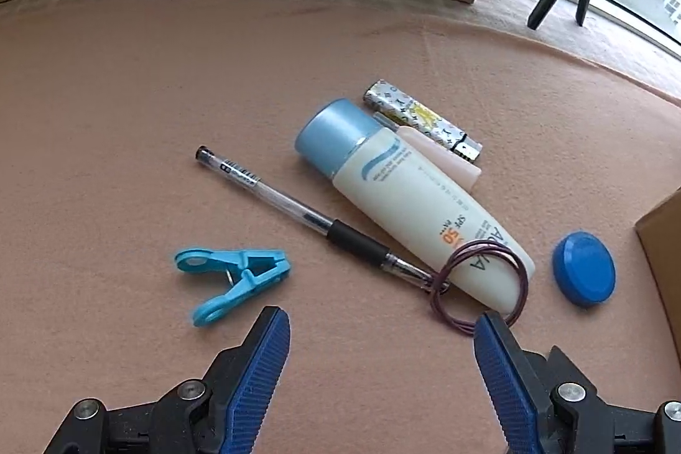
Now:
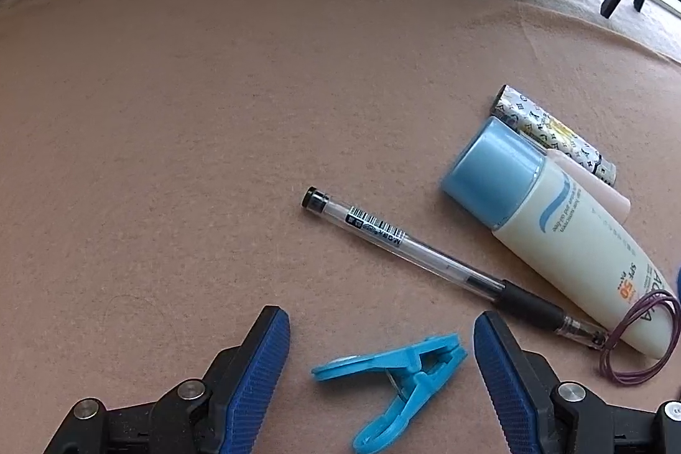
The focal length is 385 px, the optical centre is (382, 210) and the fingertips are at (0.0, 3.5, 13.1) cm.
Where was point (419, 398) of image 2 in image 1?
[242, 288]
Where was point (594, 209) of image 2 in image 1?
[422, 168]
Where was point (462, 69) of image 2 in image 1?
[346, 68]
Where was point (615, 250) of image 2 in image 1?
[440, 202]
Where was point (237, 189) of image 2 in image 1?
[154, 147]
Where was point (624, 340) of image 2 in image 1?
[458, 287]
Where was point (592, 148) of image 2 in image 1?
[458, 129]
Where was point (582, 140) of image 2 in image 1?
[448, 123]
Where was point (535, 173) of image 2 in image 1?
[364, 136]
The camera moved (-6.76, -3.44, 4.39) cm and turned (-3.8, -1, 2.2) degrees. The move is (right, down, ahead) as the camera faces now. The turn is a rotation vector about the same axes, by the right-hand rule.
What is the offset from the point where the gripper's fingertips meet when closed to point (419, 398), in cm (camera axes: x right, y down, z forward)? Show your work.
Same point in image 1: (242, 288)
Lens distortion: too large to triangulate
Estimated depth ≈ 11.0 cm
Right of the camera ≈ 1.1 cm
Down from the camera ≈ 5.9 cm
Offset = (right, down, depth) - fingertips = (1.1, 5.9, 11.0) - (0.0, 3.5, 13.1) = (1.1, 2.4, -2.1) cm
Would the fingertips close on that exact spot? maybe
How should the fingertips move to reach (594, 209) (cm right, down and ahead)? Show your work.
Same point in image 1: (422, 168)
Lens distortion: too large to triangulate
Estimated depth ≈ 14.4 cm
Right of the camera ≈ 8.8 cm
Down from the camera ≈ 0.0 cm
Offset = (right, down, depth) - fingertips = (8.8, 0.0, 14.4) - (0.0, 3.5, 13.1) = (8.8, -3.5, 1.3) cm
Would the fingertips close on that exact spot? no
